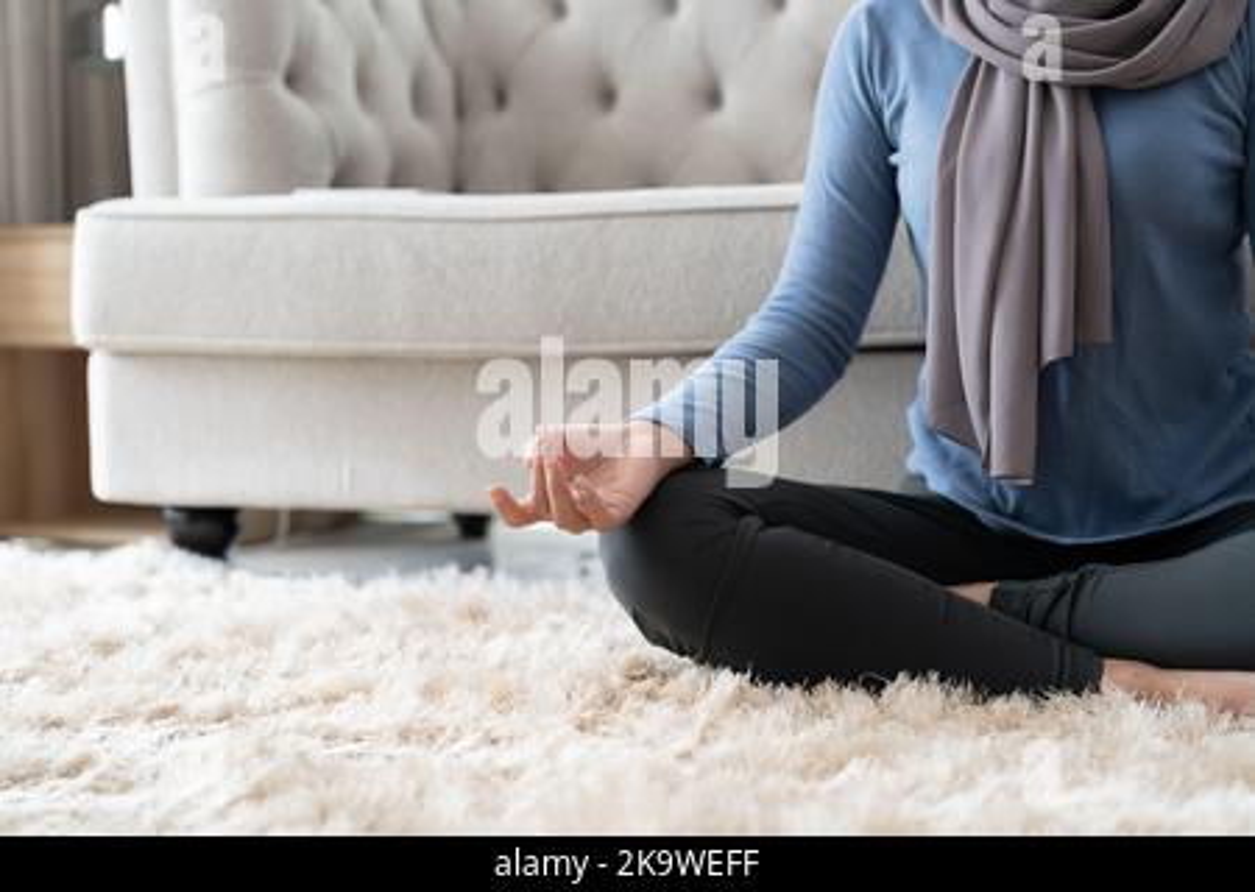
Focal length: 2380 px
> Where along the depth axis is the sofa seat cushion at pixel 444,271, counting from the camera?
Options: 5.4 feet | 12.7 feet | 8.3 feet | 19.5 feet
8.3 feet
